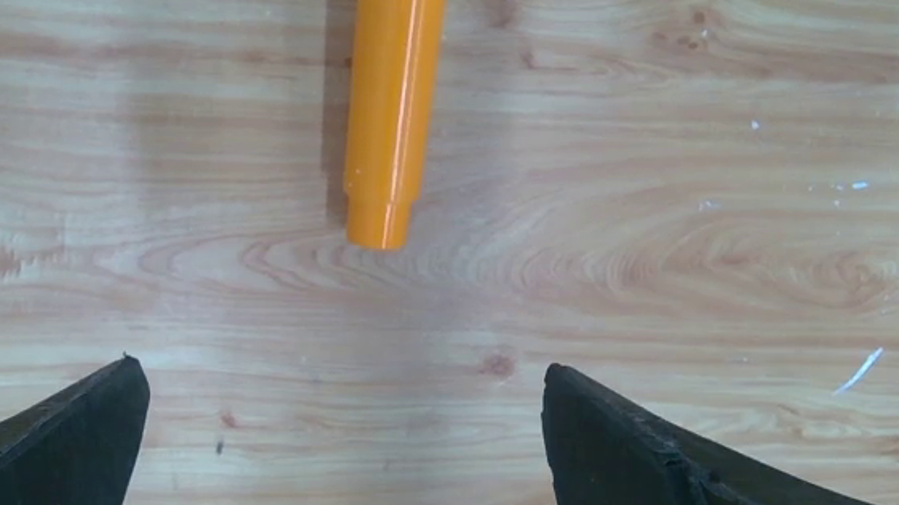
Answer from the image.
(1) What's the distance to the orange cylinder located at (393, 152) from the camera position (mm)? Just the number.
Solution: 268
(2) how far left-right is the orange cylinder relative to the hand
[mm] Just the number. Use signs: + is right.
Solution: +19
